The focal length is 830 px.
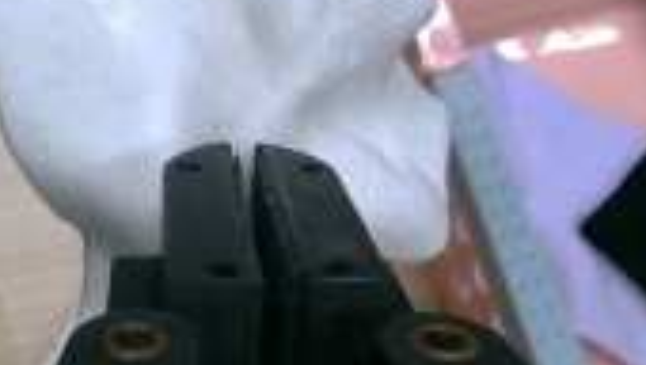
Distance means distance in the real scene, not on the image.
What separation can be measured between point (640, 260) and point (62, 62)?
217 mm

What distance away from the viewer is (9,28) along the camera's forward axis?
121mm

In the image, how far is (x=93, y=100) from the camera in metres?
0.124

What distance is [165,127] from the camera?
0.126 metres

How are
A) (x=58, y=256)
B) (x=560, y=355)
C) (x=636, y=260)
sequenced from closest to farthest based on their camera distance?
(x=560, y=355)
(x=58, y=256)
(x=636, y=260)

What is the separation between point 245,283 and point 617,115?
243 mm

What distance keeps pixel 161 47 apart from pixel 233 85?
1.3 centimetres

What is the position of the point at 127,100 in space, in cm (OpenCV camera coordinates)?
(-3.0, -1.3, 12.5)

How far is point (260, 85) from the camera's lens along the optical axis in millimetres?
132

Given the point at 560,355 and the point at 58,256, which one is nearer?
the point at 560,355

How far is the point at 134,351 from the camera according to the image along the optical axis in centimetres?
7.2

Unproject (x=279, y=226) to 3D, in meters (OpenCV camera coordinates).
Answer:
(-0.005, 0.005, 0.094)

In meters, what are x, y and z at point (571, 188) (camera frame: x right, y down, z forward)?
(0.079, 0.002, 0.287)

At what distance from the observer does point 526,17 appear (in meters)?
0.310

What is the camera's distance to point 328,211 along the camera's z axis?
0.097 metres

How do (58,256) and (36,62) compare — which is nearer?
(36,62)

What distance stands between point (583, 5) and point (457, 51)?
0.405ft

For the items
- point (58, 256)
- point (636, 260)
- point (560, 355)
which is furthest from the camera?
point (636, 260)

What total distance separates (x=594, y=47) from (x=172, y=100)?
21.8 cm

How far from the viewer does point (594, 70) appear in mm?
305

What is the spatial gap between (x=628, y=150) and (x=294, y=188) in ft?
0.714

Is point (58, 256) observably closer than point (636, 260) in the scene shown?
Yes

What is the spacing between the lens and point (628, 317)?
0.281 metres
